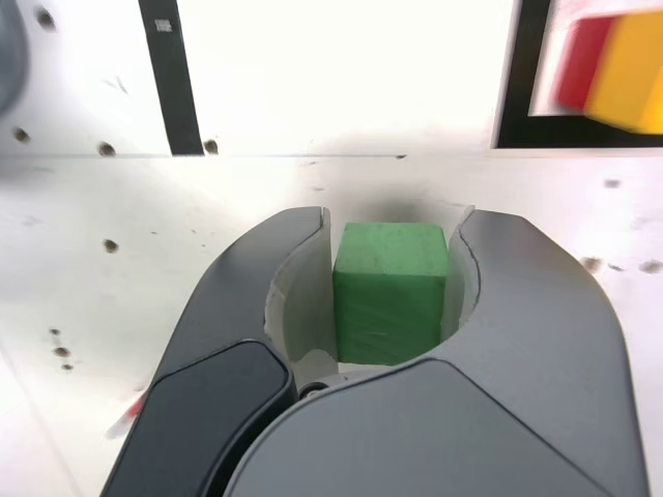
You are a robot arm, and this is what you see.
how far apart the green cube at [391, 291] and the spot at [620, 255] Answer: Approximately 223 millimeters.
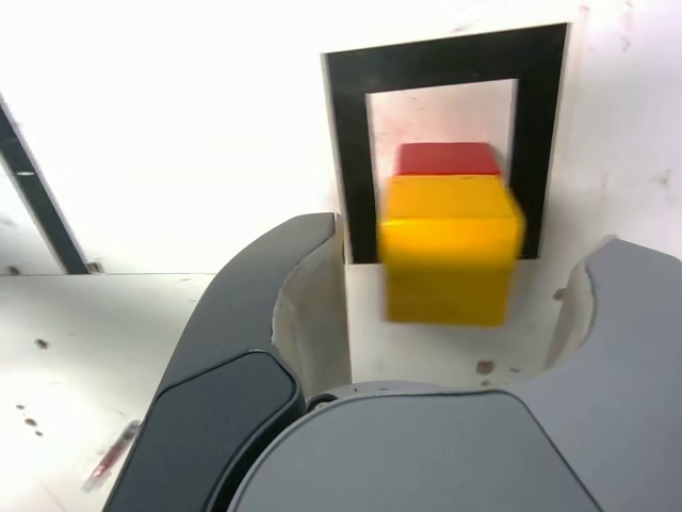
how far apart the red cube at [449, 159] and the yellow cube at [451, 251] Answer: Approximately 59 millimeters.
